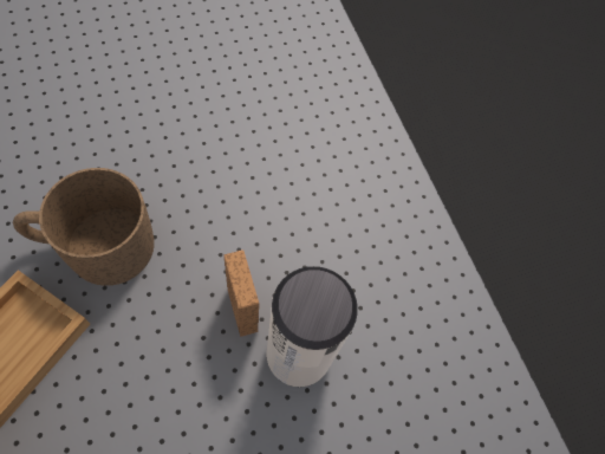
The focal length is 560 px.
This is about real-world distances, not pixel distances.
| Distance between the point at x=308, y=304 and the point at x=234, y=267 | 8.7 cm |
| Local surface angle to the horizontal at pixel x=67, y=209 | 88 deg |
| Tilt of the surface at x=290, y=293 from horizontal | 0 deg |
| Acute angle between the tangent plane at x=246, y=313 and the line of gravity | 0 deg |
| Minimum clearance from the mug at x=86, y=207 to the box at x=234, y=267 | 7.0 cm |
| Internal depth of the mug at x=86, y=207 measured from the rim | 6.3 cm |
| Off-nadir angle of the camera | 26 deg |
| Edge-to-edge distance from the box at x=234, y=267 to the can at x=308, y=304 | 1.2 cm |
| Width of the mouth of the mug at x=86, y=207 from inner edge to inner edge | 7.3 cm |
